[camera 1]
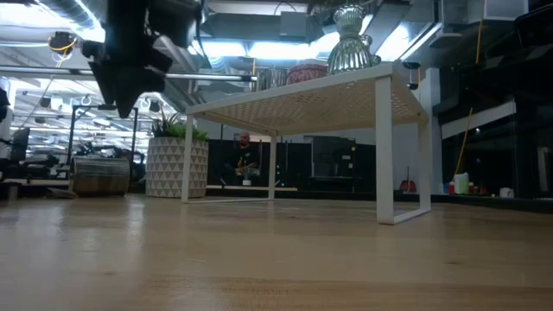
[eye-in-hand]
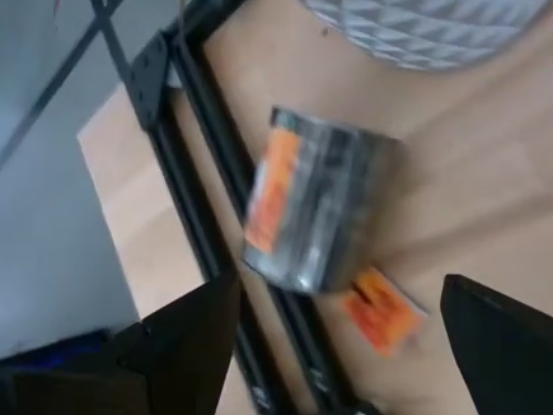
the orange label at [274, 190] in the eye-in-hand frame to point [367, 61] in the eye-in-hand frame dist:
11.8 centimetres
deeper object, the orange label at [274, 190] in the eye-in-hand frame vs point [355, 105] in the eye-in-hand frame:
point [355, 105] in the eye-in-hand frame
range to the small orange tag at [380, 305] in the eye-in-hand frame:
26.6 centimetres
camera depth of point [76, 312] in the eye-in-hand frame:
216.8 centimetres
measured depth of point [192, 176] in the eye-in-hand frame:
35.6 centimetres
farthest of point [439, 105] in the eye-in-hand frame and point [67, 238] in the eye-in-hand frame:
point [67, 238] in the eye-in-hand frame
